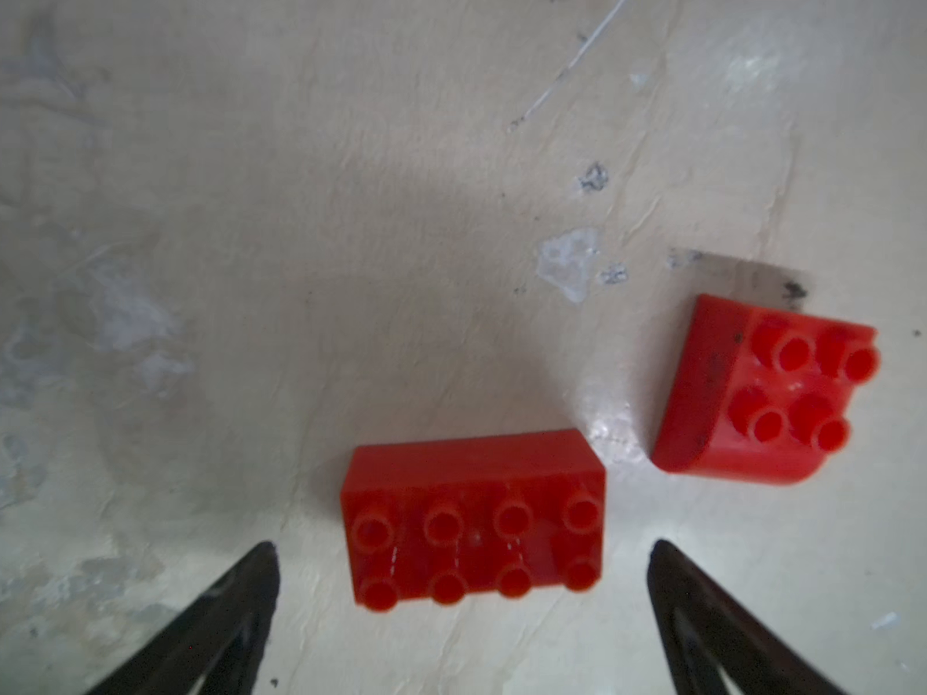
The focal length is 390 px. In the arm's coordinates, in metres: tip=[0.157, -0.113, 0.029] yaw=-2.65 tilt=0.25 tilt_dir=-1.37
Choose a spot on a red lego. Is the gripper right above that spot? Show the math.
Red lego: at (466, 515)
Spot straight below the gripper: (459, 560)
Error right in the image ≈ 0.001 m
Error up in the image ≈ 0.011 m
Image right, in the arm's axes = (cos(yaw), sin(yaw)) = (cos(-2.65), sin(-2.65)) = (-0.882, -0.472)
Image up, in the arm's axes = (-sin(yaw), cos(yaw)) = (0.472, -0.882)
Move = error right · image right + error up · image up = 0.001 · (-0.882, -0.472) + 0.011 · (0.472, -0.882) = (0.004, -0.010) m
Goal = tip + move = (0.157, -0.113) + (0.004, -0.010) = (0.161, -0.123) m
Length of the move = √(0.004² + (-0.010)²) = 0.011 m
Lined up (within 0.02 m)? 0.011 < 0.02, so yes
